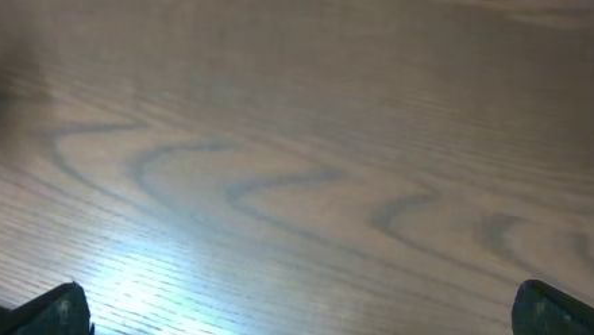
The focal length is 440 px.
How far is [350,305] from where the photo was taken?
1.278 feet

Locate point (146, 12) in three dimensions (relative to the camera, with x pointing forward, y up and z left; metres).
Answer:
(0.432, 0.155, 0.151)

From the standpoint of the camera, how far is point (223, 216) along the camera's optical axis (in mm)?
406

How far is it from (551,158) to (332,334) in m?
0.248

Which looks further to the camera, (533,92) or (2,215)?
(2,215)

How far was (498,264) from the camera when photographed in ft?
1.257

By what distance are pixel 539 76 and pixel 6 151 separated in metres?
0.515

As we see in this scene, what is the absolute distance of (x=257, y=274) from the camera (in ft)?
1.307

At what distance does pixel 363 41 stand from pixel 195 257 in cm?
25.6

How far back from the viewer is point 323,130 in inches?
16.02

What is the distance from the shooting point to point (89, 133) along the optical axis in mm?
424

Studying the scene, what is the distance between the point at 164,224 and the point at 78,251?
86 millimetres

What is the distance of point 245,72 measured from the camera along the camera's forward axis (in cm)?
41.8

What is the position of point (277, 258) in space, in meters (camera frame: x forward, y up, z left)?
(0.398, -0.082, 0.018)

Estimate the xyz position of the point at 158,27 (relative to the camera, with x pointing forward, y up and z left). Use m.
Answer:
(0.429, 0.139, 0.137)

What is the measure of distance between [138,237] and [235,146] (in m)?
0.124

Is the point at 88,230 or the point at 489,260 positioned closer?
the point at 489,260

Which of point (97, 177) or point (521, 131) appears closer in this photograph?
point (521, 131)

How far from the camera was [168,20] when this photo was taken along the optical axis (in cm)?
42.9

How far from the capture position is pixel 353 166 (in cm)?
40.1

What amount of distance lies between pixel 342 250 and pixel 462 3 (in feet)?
0.844
